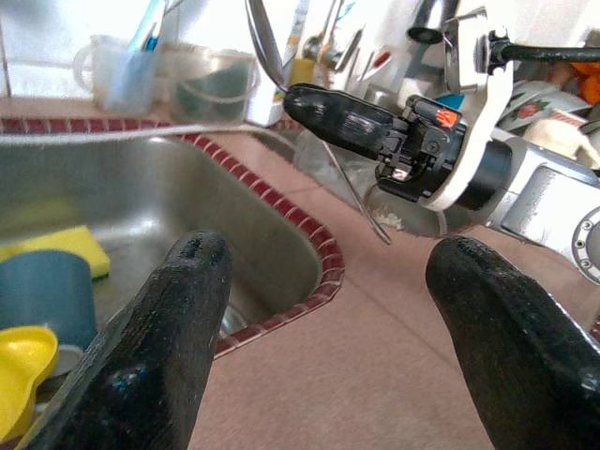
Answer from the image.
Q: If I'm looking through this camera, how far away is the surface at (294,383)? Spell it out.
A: Twenty-one centimetres
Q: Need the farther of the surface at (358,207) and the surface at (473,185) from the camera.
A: The surface at (358,207)
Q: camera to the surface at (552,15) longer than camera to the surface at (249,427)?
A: Yes
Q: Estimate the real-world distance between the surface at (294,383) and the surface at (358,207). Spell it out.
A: Twenty-five centimetres
